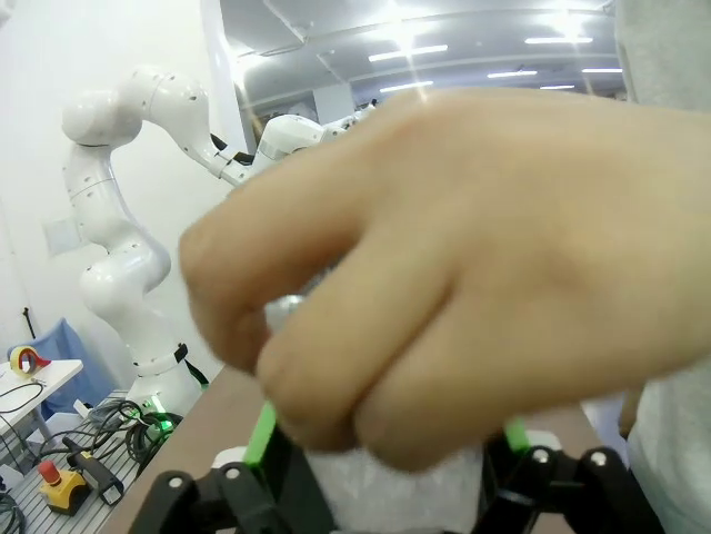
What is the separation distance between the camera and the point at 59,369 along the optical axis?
100.5 cm

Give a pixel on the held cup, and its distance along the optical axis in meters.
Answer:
(390,490), 0.109 meters

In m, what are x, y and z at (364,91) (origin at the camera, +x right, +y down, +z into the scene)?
(0.253, -2.696, 5.399)

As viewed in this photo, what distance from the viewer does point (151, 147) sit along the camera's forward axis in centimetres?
181.4

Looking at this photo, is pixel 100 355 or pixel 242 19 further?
pixel 242 19

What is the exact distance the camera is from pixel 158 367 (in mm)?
791

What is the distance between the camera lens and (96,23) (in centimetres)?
159.2

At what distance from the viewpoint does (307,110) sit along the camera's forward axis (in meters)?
5.553

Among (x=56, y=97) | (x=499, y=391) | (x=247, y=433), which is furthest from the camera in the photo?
(x=56, y=97)

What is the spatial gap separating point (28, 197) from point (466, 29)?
4811 mm

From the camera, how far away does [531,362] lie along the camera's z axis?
62mm

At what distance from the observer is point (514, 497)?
0.092 meters

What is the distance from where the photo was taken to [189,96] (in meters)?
0.657

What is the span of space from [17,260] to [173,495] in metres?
3.041

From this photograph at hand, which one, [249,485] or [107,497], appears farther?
[107,497]

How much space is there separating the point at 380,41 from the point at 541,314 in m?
5.193

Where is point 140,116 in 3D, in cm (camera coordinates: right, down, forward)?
(-39.7, -31.4, 66.7)

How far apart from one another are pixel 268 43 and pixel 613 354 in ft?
15.514
